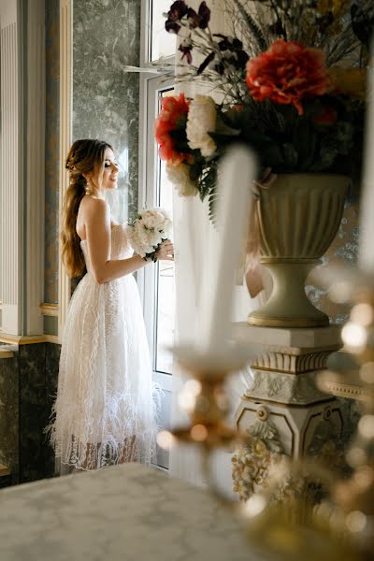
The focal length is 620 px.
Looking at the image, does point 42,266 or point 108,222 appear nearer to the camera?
point 108,222

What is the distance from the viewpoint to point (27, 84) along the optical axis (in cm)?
358

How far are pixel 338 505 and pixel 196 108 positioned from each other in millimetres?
1187

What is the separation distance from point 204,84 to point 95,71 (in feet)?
4.33

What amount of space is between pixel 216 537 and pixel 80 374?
8.39ft

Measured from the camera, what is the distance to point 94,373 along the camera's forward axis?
2982 mm

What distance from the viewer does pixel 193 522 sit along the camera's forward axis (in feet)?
1.89

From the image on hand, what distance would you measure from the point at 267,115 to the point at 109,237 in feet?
5.47

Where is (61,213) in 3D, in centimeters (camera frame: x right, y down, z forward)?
(-69, -37, 344)

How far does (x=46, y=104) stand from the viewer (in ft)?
11.9

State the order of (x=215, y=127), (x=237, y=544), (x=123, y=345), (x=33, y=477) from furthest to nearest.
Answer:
(x=33, y=477), (x=123, y=345), (x=215, y=127), (x=237, y=544)

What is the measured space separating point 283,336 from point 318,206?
0.32 meters

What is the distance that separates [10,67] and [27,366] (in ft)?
5.68

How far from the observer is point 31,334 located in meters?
3.63

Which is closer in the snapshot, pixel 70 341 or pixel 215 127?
pixel 215 127

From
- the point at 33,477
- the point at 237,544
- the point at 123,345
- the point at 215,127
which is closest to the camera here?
the point at 237,544

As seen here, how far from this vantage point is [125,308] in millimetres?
3125

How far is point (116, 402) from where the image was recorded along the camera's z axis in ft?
9.86

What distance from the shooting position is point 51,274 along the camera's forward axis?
361cm

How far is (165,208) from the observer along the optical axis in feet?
11.1

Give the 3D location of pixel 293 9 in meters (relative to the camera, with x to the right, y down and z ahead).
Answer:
(0.25, -0.63, 1.46)

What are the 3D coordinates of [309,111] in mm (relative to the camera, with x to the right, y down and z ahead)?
(278, -382, 1411)

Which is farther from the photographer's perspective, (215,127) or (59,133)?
(59,133)
